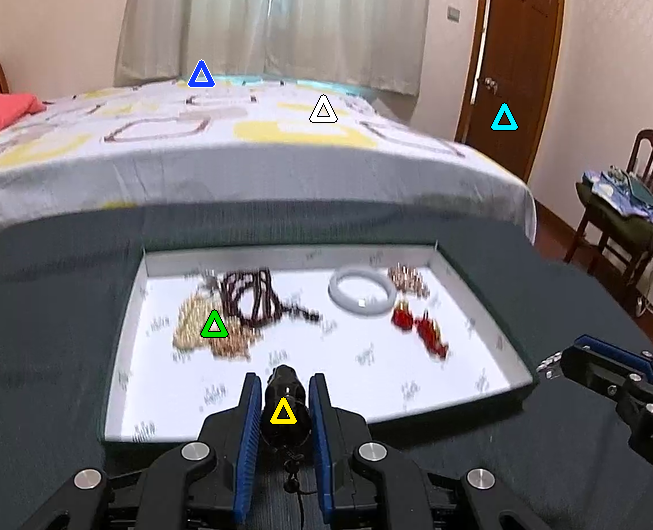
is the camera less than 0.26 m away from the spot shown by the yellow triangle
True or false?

true

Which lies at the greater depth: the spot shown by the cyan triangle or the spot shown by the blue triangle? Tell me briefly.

The spot shown by the cyan triangle, it's more distant.

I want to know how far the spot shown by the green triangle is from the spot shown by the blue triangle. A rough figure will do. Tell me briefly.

Around 1.75 m, point to point.

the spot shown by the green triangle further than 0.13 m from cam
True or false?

true

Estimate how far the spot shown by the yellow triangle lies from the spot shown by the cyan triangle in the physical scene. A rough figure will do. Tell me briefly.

2.64 m

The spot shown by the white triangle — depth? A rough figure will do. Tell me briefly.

The depth is 1.03 m.

